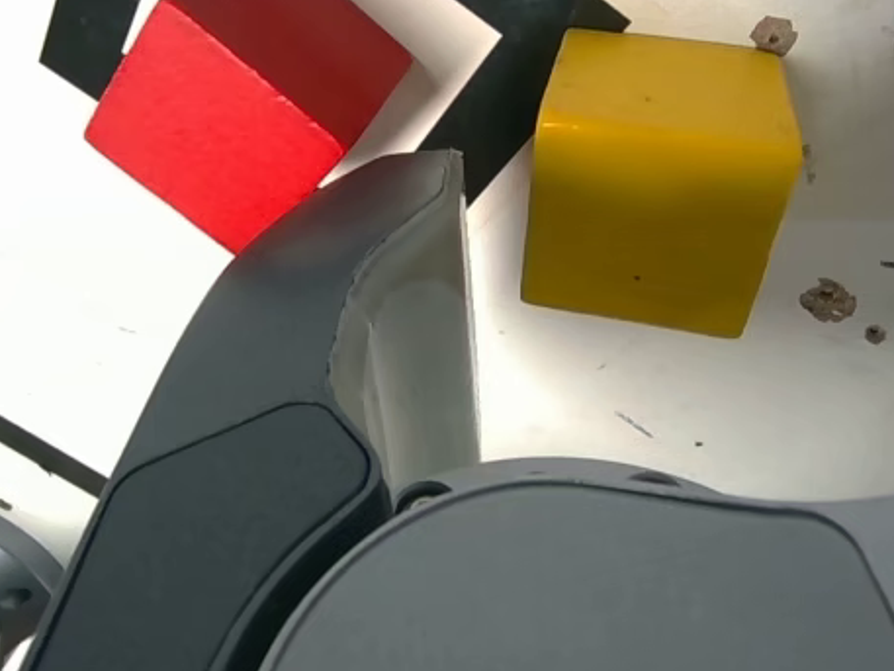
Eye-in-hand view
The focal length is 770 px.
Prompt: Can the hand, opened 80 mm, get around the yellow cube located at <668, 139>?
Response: yes

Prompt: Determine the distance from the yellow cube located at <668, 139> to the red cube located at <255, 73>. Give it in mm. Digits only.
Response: 68

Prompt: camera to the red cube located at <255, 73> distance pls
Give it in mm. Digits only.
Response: 128

